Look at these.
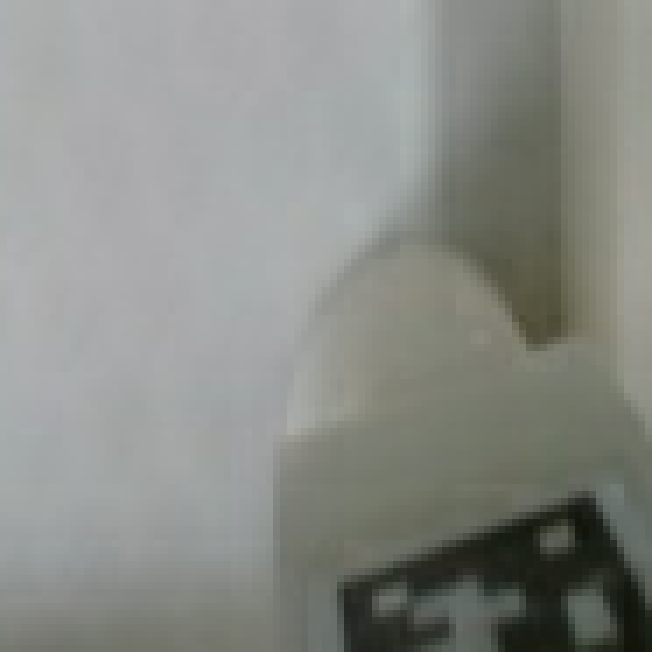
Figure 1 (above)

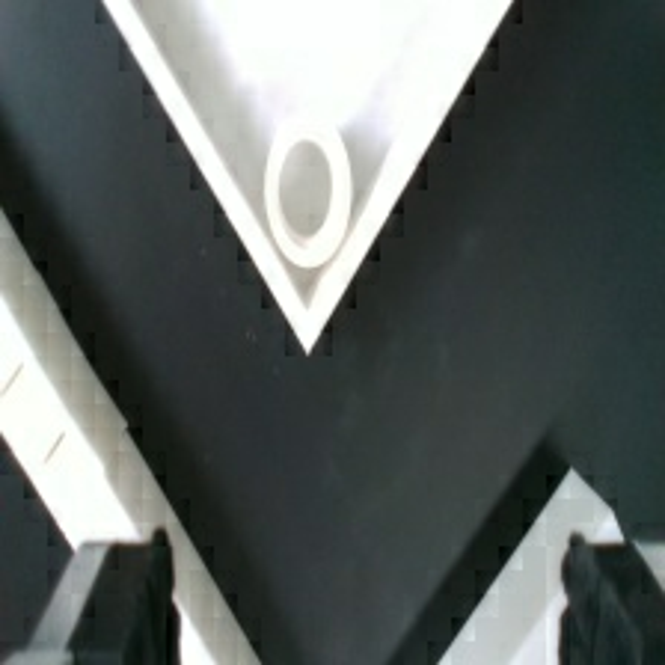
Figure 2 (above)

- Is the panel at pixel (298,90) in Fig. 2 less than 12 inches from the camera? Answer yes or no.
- yes
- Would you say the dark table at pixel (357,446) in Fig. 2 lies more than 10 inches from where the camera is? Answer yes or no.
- no
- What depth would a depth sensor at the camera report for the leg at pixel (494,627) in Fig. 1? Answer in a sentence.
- Along the camera's viewing axis, the leg at pixel (494,627) in Fig. 1 is 3.0 inches out.
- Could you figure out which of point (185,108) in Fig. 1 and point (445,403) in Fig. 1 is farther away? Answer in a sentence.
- As for point (185,108) in Fig. 1 and point (445,403) in Fig. 1, the farther away is point (185,108) in Fig. 1.
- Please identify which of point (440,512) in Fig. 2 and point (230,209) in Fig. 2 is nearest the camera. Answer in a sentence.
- In the depth comparison of point (440,512) in Fig. 2 and point (230,209) in Fig. 2, the closer one is point (230,209) in Fig. 2.
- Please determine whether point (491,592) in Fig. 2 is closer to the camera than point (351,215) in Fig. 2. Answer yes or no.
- no
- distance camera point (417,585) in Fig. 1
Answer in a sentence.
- Point (417,585) in Fig. 1 is at a depth of 3.3 inches.
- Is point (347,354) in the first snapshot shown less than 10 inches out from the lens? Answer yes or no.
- yes
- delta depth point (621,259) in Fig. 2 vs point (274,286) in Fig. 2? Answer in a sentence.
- Along the optical axis, point (621,259) in Fig. 2 is offset behind point (274,286) in Fig. 2 by 2.1 inches.
